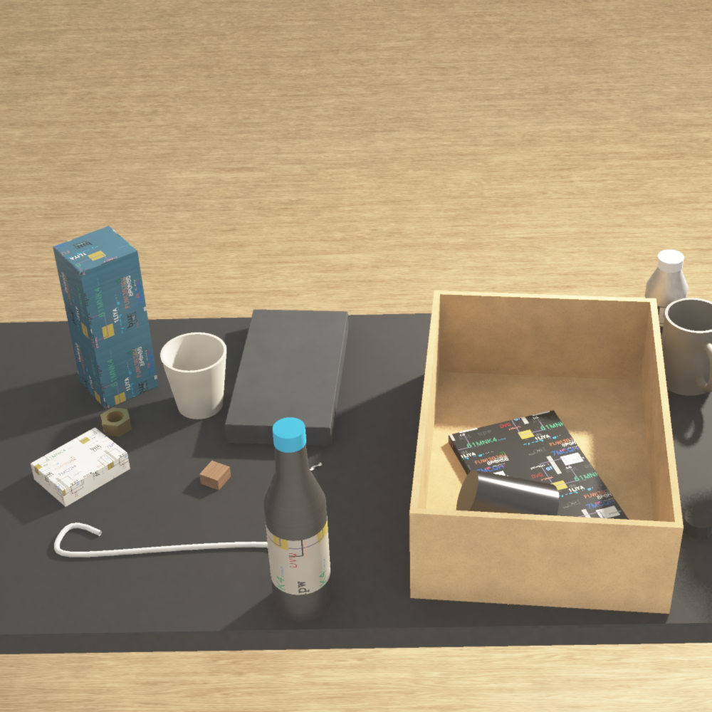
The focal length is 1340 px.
> So how far away from us is the nut in this picture? Round it.
That's 5 ft.
> Compared to 0.3 ft, is the cup at (x=196, y=385) wider?
No.
> In this image, is the nut narrower than 0.056 ft?
No.
